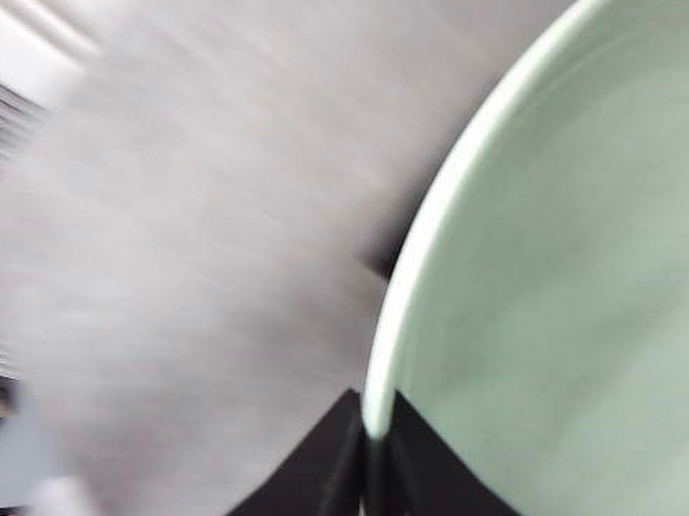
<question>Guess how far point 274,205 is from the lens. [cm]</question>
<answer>45.0</answer>
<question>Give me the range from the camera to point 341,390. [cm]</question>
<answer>38.1</answer>
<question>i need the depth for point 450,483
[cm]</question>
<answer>8.4</answer>
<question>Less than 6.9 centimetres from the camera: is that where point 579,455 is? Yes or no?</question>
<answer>no</answer>
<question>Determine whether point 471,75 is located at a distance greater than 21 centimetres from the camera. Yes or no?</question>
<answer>yes</answer>
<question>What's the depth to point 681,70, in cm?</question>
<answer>14.4</answer>
